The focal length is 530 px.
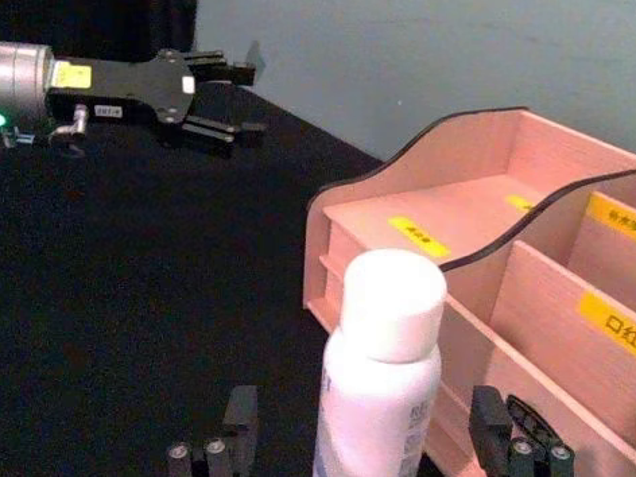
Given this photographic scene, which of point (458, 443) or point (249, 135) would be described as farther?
point (249, 135)

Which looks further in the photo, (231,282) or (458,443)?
(231,282)

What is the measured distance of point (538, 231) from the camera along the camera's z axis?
0.297 m

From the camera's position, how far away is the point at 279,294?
410 mm

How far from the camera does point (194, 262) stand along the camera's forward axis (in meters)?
0.440

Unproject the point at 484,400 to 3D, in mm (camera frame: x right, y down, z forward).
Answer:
(48, 47, 152)

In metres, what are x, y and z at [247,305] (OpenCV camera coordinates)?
(-0.052, 0.049, 0.395)

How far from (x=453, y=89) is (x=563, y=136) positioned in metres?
0.194

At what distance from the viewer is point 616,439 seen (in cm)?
19.2

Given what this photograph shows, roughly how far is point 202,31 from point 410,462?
94.5cm

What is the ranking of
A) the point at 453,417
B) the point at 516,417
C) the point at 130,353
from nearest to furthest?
1. the point at 516,417
2. the point at 453,417
3. the point at 130,353

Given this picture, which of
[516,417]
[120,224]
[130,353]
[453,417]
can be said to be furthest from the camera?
[120,224]

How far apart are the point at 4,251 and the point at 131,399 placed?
8.03 inches

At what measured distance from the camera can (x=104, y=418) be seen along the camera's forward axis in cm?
30.0

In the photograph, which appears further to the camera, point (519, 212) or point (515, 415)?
point (519, 212)

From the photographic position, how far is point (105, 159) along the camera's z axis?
60.6 centimetres

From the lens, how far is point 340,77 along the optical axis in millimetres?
696

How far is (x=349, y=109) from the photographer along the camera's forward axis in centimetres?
69.8

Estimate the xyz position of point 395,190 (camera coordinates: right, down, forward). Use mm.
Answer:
(56, -35, 382)

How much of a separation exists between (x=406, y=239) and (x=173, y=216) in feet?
0.849

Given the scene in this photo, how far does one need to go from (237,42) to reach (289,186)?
0.421 m

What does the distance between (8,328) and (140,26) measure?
73.7cm

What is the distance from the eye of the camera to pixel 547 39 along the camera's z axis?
448 mm
